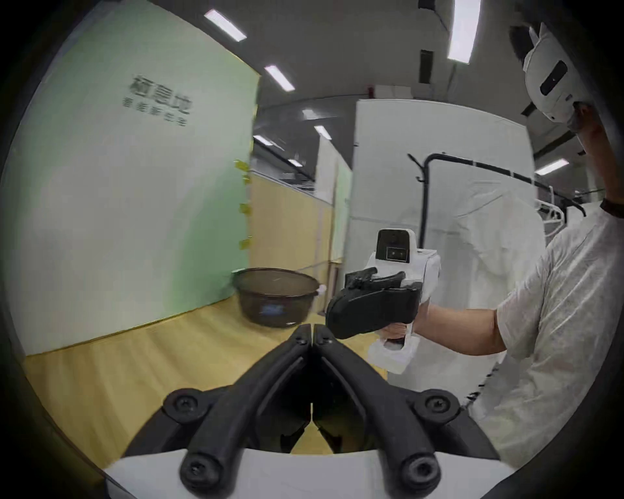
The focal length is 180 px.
Comparing the surface at 195,113 and the surface at 283,194, the smaller distance from the camera belongs to the surface at 195,113.
Between the surface at 266,309 and the surface at 436,193, the more distant from the lens is the surface at 436,193.
Depth-wise, of the surface at 218,275 and the surface at 287,323, the nearer is the surface at 287,323.
From where the picture was taken, the surface at 162,150 is about forty-six centimetres away.
The estimated distance from the surface at 287,323 to the surface at 266,309 is eleven centimetres.
